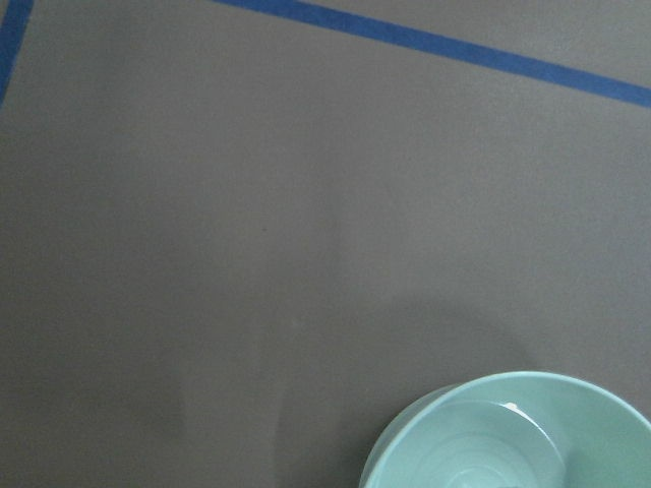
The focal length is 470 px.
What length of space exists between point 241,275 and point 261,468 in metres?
0.07

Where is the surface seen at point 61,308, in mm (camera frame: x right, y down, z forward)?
(-102, 24, 181)

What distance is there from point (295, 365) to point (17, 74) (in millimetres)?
159

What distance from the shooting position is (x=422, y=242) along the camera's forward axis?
194 millimetres

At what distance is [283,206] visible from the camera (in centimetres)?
19.0

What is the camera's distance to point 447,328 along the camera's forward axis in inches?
7.61

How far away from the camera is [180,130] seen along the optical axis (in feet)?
0.62

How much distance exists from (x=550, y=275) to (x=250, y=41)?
0.520 feet

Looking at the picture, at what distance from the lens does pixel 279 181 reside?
0.19m

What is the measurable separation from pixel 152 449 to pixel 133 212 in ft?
0.30

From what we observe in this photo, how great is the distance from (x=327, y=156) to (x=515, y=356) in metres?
0.12

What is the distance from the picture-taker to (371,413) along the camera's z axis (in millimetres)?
190

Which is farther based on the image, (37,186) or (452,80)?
(452,80)

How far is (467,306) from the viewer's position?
0.20m

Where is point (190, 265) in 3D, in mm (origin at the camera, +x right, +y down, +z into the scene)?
(-53, 8, 187)

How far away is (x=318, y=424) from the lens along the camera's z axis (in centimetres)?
18.8

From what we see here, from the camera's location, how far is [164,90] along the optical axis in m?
0.19

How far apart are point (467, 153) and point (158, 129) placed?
128mm

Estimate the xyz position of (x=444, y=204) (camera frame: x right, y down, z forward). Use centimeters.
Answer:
(4.9, -1.7, 19.7)

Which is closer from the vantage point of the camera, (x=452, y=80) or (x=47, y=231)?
(x=47, y=231)
